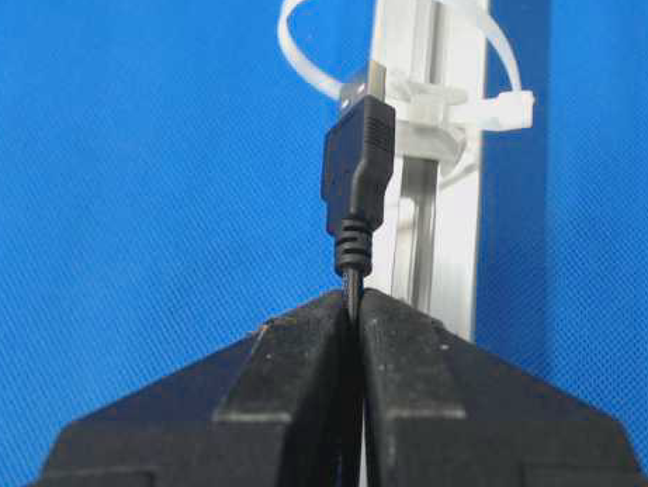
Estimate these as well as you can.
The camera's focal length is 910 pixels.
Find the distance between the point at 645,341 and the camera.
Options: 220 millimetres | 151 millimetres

220 millimetres

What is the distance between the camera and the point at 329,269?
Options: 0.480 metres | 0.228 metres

0.228 metres

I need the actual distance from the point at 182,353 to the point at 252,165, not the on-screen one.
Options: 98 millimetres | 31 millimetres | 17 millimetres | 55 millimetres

55 millimetres

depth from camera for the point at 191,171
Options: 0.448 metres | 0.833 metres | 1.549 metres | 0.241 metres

0.241 metres

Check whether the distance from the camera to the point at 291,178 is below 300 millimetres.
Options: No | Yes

Yes

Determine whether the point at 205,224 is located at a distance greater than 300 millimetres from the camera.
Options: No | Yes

No

